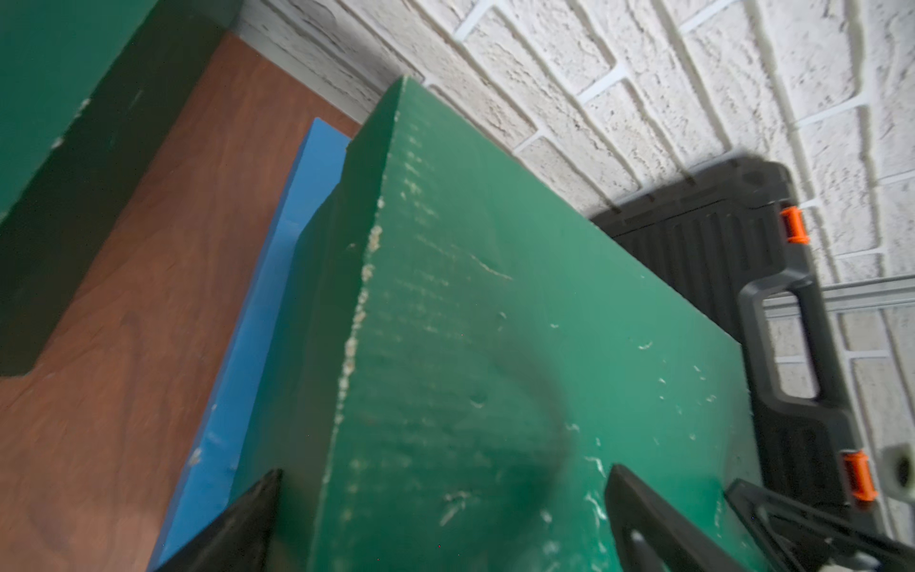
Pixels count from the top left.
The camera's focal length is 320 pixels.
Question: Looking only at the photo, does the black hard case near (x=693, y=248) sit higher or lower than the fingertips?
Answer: higher

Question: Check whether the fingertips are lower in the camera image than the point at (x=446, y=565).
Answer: no

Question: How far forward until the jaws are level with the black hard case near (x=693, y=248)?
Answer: 0.297 metres

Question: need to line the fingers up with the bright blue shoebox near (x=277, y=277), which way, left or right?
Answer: left

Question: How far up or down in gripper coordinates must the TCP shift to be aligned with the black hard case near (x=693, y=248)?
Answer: down by 0.040 metres

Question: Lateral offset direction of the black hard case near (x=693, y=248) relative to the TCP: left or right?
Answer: right

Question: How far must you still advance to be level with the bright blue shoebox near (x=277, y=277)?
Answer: 0.095 metres

